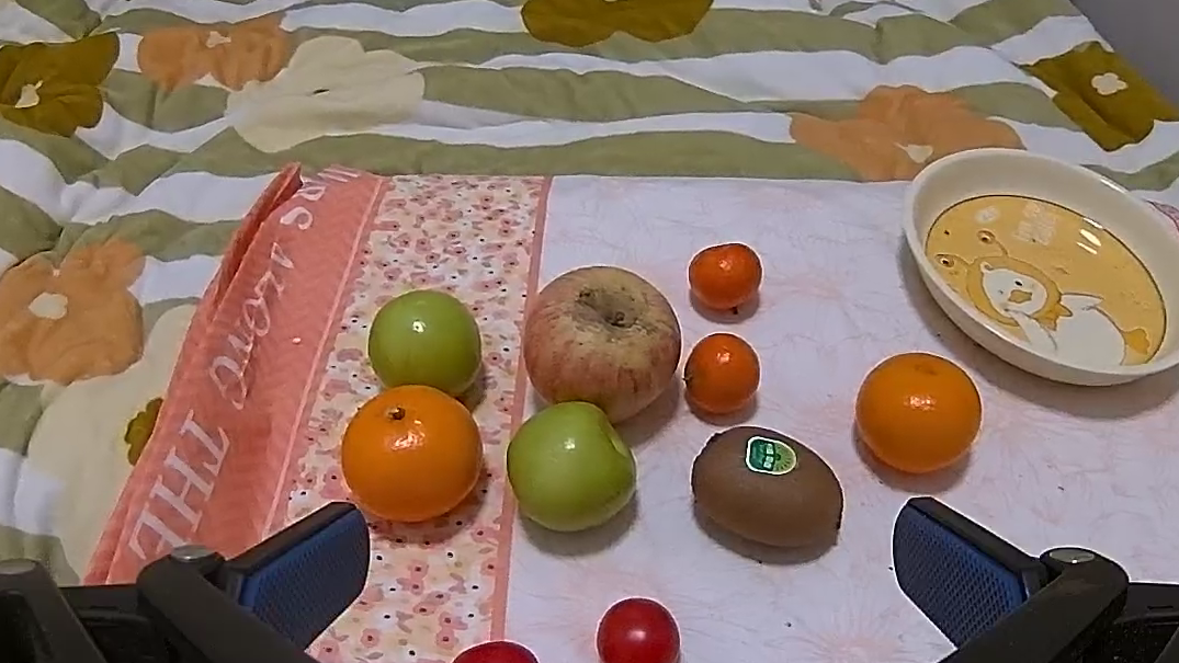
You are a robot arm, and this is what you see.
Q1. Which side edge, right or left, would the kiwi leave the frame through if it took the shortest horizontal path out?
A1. right

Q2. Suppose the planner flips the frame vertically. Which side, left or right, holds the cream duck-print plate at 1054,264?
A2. right

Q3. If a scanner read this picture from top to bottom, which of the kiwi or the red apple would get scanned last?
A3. the kiwi

